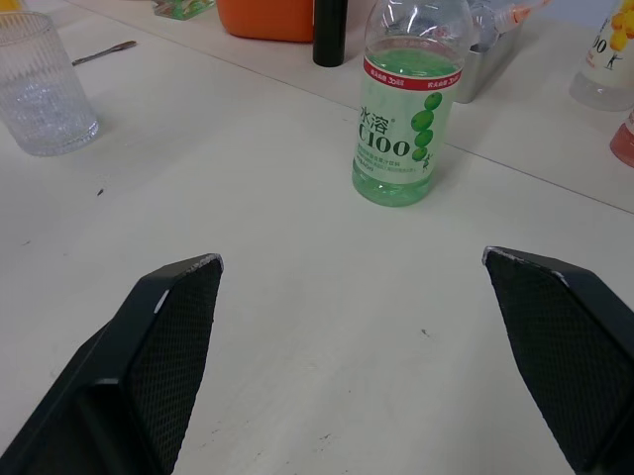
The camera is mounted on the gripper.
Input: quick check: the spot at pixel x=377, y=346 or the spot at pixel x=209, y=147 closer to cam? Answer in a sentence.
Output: That would be the spot at pixel x=377, y=346.
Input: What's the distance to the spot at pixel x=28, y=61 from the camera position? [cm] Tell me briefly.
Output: Depth: 28.1 cm.
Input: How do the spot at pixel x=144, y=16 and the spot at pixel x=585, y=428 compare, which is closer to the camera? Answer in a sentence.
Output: The nearer one is the spot at pixel x=585, y=428.
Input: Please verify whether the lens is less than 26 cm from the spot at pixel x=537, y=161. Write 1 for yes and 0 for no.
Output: 0
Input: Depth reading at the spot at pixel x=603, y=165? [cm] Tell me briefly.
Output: Estimated at 33.1 cm.
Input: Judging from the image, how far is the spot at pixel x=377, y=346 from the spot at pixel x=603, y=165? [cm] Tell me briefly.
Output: Approximately 27.0 cm.
